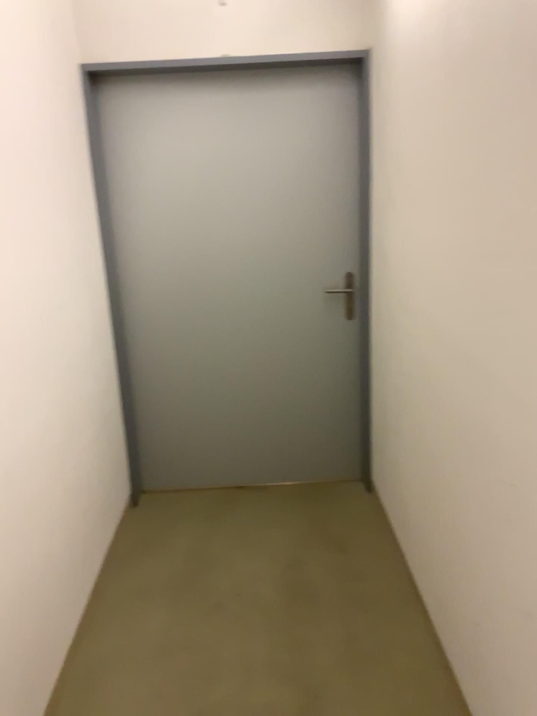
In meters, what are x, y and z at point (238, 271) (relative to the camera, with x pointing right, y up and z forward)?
(-0.14, 0.37, 2.84)

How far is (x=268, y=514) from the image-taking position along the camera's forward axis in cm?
284

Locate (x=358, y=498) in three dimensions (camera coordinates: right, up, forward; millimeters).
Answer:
(445, -725, 2949)

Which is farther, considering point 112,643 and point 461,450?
point 112,643

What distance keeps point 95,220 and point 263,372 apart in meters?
1.05

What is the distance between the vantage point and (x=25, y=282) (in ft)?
5.73

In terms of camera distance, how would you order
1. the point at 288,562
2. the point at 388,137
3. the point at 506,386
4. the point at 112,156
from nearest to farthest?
the point at 506,386 → the point at 388,137 → the point at 288,562 → the point at 112,156

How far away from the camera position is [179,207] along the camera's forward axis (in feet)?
9.04

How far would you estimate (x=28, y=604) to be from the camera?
163cm

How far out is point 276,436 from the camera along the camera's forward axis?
3.06 m

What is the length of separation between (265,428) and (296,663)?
1.27 m

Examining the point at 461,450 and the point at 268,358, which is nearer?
the point at 461,450

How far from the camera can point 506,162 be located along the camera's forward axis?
127 cm

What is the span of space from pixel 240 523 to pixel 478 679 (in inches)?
53.7

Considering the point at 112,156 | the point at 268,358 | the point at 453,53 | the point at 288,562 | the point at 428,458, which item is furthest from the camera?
the point at 268,358

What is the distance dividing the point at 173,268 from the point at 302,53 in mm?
1082

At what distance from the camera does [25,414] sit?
1699mm

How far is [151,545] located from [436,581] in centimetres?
126

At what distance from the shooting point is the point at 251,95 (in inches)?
104

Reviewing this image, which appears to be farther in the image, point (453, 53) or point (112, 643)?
point (112, 643)

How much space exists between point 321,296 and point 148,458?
1.20 metres

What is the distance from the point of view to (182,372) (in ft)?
9.72

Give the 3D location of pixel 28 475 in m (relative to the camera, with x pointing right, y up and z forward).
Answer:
(-0.67, -0.35, 1.68)
